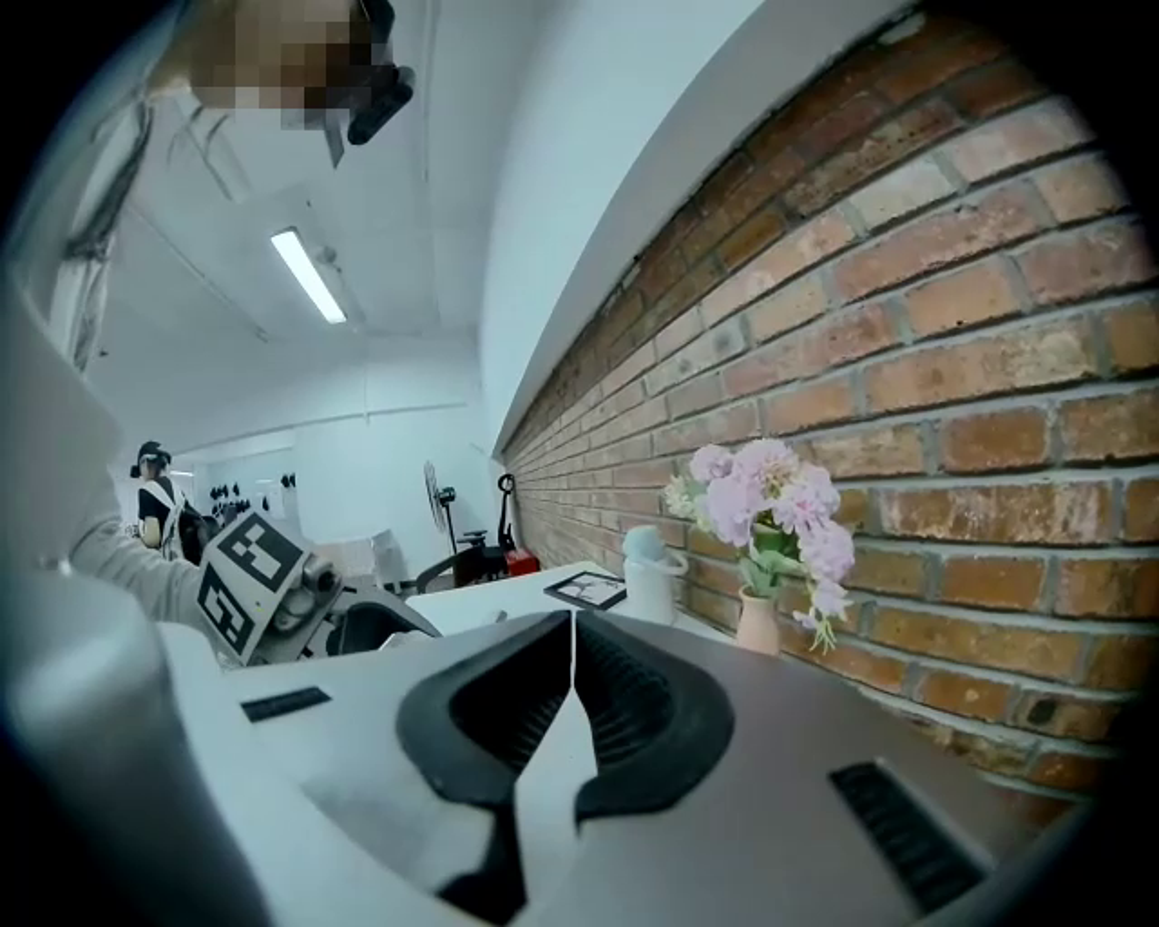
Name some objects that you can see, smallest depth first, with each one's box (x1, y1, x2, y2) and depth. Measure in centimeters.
- black office chair: [326, 601, 429, 655], 17.8 cm
- purple flower bouquet: [663, 440, 855, 650], 18.1 cm
- pink flower vase: [735, 587, 781, 657], 25.3 cm
- white bottle: [623, 525, 688, 626], 43.3 cm
- black office chair: [417, 474, 514, 594], 196.7 cm
- black standing fan: [424, 462, 458, 554], 280.1 cm

